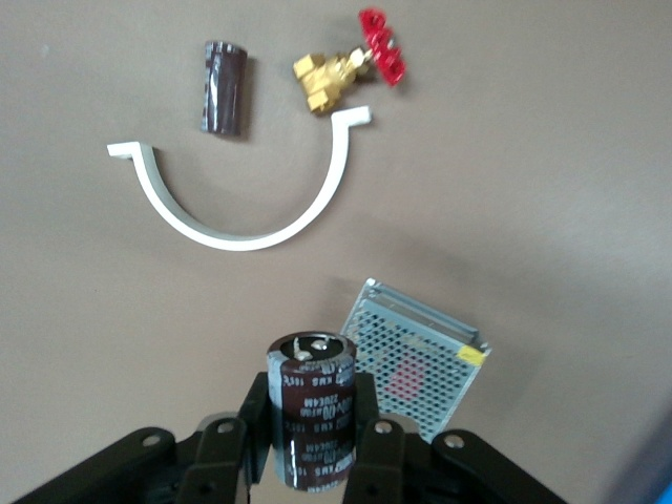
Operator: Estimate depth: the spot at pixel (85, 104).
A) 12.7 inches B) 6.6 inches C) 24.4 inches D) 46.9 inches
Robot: A)
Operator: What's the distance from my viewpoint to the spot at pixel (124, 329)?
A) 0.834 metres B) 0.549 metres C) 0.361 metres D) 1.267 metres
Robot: C)
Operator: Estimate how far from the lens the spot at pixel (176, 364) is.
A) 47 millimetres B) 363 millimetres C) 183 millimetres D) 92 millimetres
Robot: B)
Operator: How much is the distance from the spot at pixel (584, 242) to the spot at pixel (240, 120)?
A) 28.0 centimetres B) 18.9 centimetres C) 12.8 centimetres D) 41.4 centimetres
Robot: A)
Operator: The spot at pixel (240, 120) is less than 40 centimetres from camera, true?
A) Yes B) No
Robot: A)
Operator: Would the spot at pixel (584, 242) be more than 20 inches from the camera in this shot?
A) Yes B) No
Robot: B)
